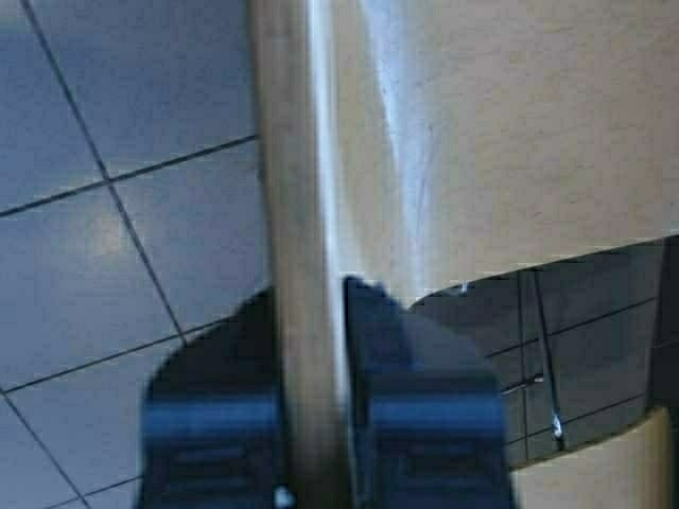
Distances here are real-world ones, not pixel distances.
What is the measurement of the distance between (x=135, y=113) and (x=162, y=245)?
0.185m

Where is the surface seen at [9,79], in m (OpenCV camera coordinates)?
(-0.372, -0.219, 0.787)

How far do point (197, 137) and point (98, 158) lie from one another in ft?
0.406

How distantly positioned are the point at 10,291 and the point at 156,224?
21.2cm

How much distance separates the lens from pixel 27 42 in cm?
77.1

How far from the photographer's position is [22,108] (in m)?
0.809

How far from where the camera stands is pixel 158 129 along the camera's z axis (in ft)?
2.813

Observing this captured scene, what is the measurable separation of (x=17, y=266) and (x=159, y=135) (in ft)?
0.849

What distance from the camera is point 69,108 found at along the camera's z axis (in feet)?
2.695

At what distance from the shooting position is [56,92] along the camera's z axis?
80.8 cm

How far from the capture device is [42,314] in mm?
954

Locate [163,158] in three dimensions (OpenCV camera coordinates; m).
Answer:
(-0.222, -0.145, 0.880)

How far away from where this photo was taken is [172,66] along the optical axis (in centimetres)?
81.9

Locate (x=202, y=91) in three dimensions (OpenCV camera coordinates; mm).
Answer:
(-167, -219, 843)

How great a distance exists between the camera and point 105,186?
0.883 metres

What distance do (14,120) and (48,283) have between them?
22.5 centimetres

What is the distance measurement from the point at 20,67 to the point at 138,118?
13.6 cm

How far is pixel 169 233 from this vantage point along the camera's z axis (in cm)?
93.9
